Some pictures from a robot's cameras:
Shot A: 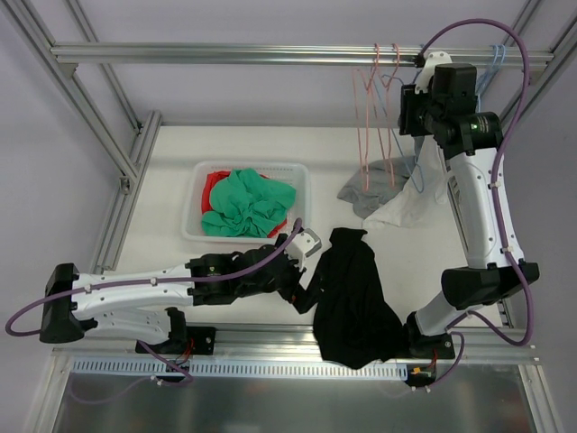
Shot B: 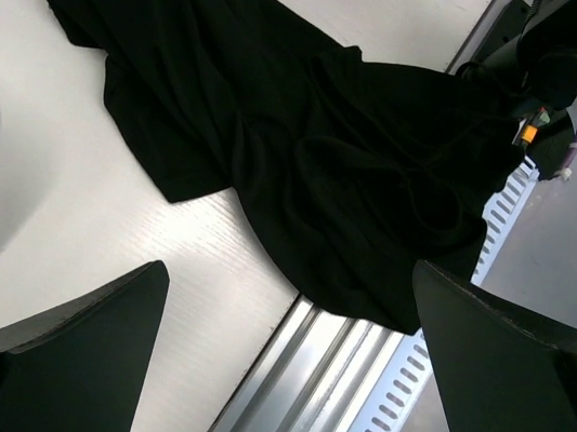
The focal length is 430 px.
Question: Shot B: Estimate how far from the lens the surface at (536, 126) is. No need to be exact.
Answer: 0.41 m.

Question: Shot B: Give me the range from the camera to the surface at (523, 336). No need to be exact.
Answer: 0.08 m.

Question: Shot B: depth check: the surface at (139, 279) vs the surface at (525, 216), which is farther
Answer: The surface at (525, 216).

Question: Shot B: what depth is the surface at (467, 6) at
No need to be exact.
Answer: 0.41 m.

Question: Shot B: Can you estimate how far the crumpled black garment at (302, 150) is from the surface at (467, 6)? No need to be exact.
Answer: 0.25 m.

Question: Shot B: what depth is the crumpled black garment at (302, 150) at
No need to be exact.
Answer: 0.31 m.

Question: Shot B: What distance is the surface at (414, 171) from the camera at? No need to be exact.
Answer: 0.31 m.

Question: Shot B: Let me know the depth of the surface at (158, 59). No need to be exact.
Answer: 0.29 m.

